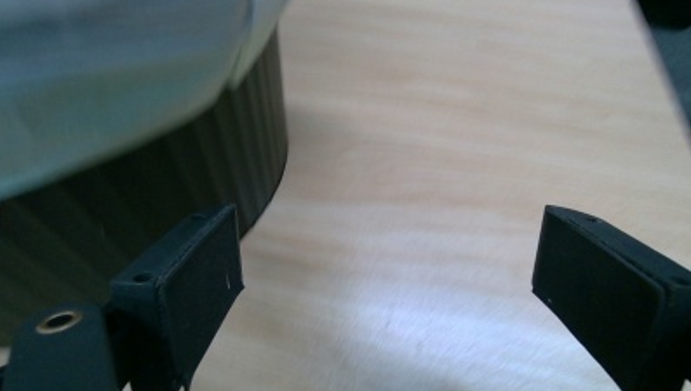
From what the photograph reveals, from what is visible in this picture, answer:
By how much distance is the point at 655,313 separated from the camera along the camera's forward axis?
6.3 centimetres

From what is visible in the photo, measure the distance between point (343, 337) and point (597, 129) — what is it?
0.18 metres

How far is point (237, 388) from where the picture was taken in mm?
125

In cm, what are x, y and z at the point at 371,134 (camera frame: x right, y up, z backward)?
(1.4, 3.3, -20.8)

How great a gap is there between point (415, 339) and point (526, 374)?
1.51 inches

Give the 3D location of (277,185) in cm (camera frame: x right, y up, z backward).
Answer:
(-3.3, 0.5, -18.3)

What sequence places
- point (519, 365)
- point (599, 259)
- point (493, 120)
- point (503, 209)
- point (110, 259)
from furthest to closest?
point (493, 120) > point (503, 209) > point (519, 365) > point (110, 259) > point (599, 259)

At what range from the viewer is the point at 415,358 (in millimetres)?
129

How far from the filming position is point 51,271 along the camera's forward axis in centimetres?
11.1

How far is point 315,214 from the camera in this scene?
6.77 inches

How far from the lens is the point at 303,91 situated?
0.24 m

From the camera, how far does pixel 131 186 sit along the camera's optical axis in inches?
4.29

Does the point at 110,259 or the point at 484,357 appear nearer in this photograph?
the point at 110,259

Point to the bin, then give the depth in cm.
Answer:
(115, 205), 10.9 cm

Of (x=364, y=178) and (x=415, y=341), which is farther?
(x=364, y=178)

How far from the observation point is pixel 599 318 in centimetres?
7.5

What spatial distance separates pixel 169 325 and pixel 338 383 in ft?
0.26
